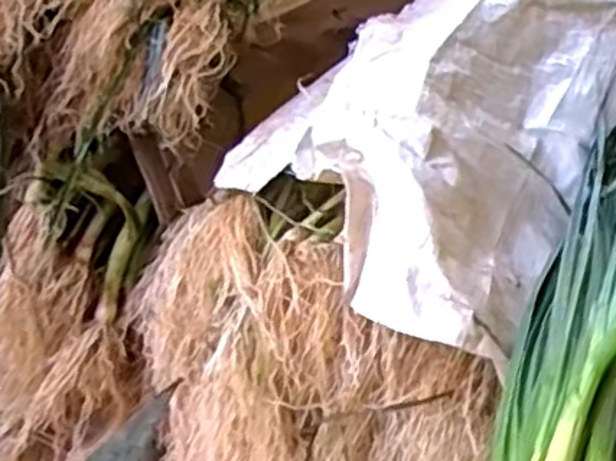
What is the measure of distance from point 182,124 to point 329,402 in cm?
25.8

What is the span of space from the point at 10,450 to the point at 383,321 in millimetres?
384

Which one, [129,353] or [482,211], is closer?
[482,211]

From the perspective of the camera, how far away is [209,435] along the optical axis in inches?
26.94

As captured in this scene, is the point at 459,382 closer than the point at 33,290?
Yes

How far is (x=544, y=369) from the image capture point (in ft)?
1.585

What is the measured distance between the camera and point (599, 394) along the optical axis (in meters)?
0.449

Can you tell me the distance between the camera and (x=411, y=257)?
53.7 cm

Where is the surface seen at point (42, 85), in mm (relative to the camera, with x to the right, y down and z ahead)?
(-209, -119, 689)

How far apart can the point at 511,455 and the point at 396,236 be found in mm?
173

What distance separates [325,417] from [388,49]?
12.24 inches

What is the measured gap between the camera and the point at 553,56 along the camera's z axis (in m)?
0.731

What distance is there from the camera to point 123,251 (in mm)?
749

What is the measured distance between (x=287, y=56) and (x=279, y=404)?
37.3 cm

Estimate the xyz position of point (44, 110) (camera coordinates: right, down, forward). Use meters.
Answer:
(-0.210, -0.100, 0.699)

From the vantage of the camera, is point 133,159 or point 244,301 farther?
point 133,159

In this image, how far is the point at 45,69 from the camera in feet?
2.251

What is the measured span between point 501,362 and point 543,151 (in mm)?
219

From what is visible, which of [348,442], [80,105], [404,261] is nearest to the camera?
[404,261]

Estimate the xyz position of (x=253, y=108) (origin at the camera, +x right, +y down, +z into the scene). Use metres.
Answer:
(-0.051, -0.119, 0.797)

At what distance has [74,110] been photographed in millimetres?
700

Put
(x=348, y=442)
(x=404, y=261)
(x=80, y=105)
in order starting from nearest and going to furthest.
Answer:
(x=404, y=261), (x=348, y=442), (x=80, y=105)

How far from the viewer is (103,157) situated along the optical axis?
2.440 ft
